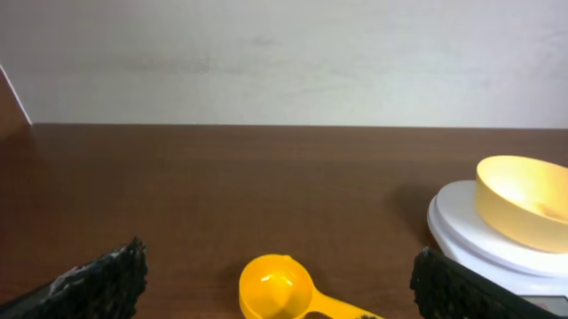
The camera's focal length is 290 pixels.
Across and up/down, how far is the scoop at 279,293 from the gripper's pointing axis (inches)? It's 0.2 inches left and 6.1 inches down in the gripper's frame.
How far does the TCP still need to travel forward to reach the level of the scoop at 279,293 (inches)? Approximately 4.4 inches.
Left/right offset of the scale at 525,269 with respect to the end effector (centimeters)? Estimate: 22.2 centimeters right.
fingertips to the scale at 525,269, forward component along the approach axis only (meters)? Something like 0.121 meters.
